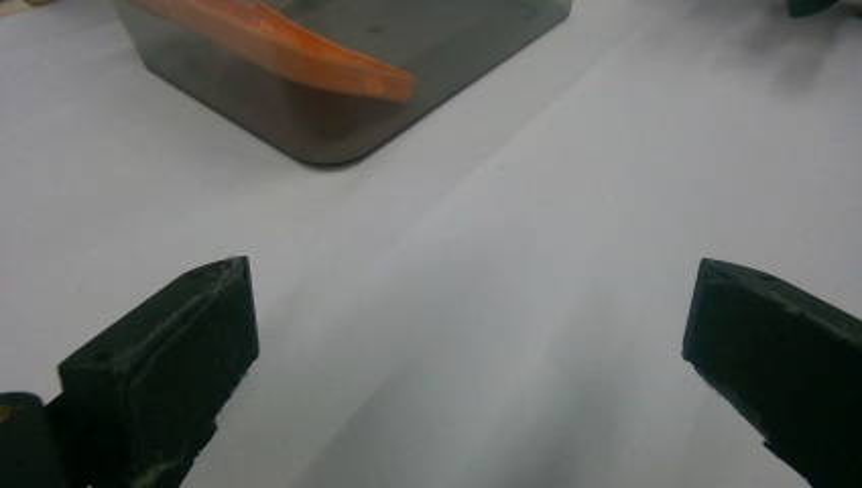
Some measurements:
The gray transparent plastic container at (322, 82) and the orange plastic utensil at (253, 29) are 2.8 centimeters apart.
